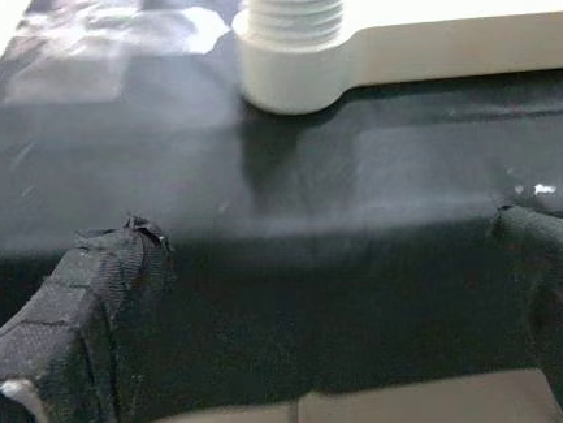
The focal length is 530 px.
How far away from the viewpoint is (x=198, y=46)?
32.9 centimetres

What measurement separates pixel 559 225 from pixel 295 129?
18.6 cm

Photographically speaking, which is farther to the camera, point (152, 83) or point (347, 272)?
point (152, 83)

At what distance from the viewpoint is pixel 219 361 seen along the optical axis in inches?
9.51

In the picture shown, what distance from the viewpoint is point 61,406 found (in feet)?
0.218

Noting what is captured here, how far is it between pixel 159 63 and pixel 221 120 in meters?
0.072

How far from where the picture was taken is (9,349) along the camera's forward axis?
0.214 ft

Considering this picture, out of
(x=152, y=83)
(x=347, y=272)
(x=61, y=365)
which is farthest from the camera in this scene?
(x=152, y=83)

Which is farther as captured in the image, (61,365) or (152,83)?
(152,83)

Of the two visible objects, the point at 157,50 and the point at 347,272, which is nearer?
the point at 347,272

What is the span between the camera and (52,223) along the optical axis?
0.226m

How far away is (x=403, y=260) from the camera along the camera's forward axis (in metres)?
0.222

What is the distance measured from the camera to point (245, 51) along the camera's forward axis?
0.266 m

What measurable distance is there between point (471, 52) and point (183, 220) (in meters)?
0.174

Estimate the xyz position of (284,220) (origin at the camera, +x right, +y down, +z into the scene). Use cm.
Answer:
(0.1, 0.4, 22.3)

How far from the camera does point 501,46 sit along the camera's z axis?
0.272 meters

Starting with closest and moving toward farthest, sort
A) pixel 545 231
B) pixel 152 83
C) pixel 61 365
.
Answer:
1. pixel 61 365
2. pixel 545 231
3. pixel 152 83

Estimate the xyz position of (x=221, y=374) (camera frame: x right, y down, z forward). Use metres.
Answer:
(-0.027, 0.074, 0.246)

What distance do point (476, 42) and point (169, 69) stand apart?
17.2cm

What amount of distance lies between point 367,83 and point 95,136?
0.473ft

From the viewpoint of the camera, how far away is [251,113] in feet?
0.907

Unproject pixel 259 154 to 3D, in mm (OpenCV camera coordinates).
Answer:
(-11, -27, 253)

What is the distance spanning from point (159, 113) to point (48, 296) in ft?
0.713
